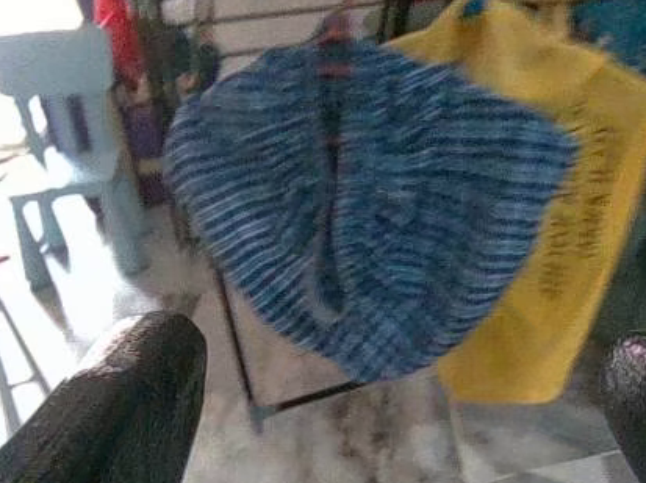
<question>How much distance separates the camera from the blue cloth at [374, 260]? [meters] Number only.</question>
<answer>0.681</answer>
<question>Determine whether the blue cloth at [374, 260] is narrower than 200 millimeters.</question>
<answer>No.</answer>
